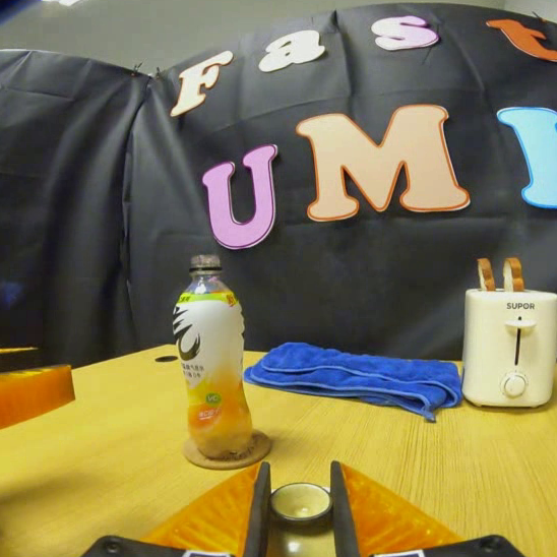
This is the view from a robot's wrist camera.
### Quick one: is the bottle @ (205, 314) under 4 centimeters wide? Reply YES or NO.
NO

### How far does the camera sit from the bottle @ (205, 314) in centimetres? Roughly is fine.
26

